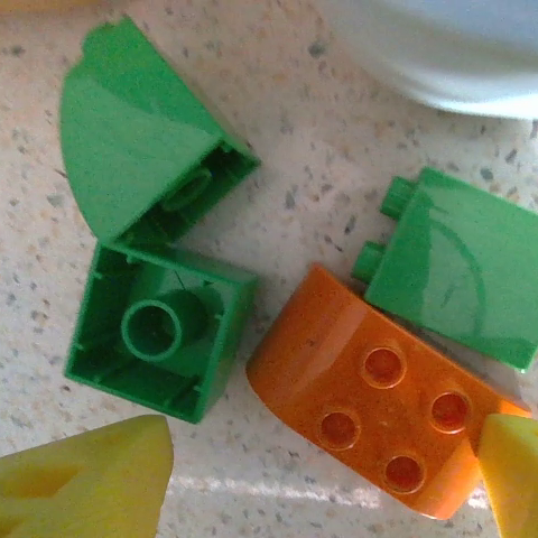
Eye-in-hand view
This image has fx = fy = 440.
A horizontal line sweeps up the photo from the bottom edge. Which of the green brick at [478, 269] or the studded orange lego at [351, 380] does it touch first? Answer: the studded orange lego
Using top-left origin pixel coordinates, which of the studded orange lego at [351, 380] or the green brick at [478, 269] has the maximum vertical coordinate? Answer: the studded orange lego
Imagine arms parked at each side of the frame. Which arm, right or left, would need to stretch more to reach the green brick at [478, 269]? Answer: left
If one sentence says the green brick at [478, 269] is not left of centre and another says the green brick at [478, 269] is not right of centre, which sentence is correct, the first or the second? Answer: the first
